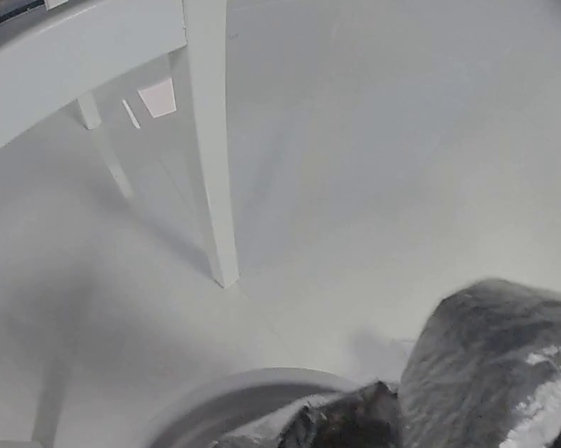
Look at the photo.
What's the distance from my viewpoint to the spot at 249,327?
47.6 centimetres.
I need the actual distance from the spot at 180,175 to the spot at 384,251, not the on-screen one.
33.7 centimetres.
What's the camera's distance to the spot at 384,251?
54.8 centimetres.
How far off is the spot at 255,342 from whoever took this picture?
46.7 centimetres.
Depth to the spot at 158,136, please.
62.6 centimetres.
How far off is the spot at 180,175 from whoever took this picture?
59.0 centimetres.
